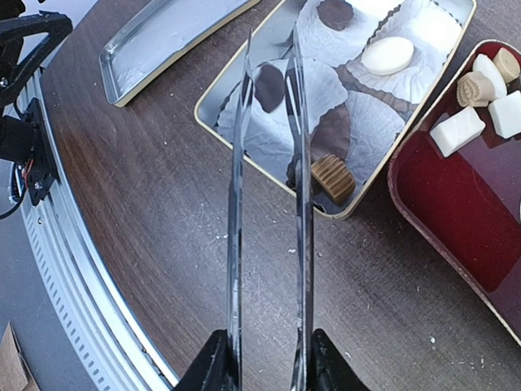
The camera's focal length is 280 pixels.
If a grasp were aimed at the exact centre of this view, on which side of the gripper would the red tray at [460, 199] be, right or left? Right
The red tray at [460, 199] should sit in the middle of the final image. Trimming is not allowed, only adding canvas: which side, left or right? Right
